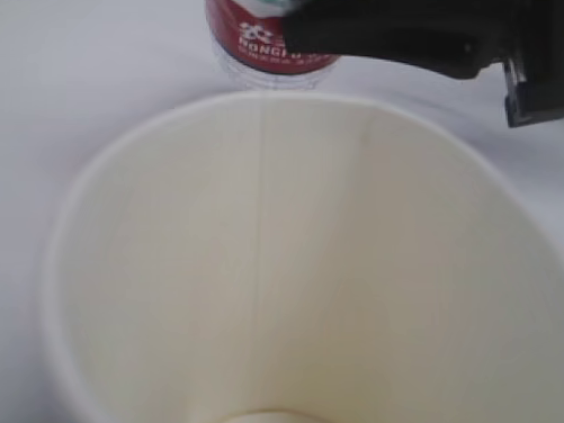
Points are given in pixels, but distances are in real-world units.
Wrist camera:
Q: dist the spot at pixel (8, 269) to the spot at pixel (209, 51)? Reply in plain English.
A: Straight line: 217 millimeters.
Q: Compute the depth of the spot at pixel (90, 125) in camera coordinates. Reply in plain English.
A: About 262 millimeters.
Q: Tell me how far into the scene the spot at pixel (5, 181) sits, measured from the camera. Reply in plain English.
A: Roughly 218 millimeters.
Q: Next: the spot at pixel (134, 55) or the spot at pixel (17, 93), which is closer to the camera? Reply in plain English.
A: The spot at pixel (17, 93) is closer to the camera.
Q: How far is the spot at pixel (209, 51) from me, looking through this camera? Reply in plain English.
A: That's 354 millimeters.
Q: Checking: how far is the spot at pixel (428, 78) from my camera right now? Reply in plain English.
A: Roughly 357 millimeters.
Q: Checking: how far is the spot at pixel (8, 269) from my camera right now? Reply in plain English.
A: Depth: 179 millimeters.
